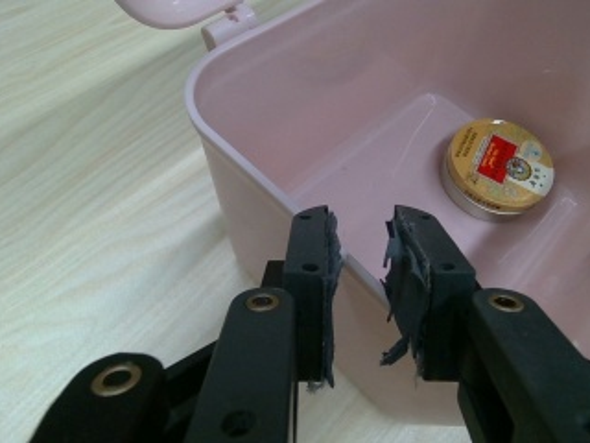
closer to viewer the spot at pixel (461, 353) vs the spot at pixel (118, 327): The spot at pixel (461, 353)
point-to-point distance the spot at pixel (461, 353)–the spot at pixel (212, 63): 0.12 metres
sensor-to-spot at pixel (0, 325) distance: 0.22 metres
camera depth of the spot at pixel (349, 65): 0.21 metres
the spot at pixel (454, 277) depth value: 0.07 metres
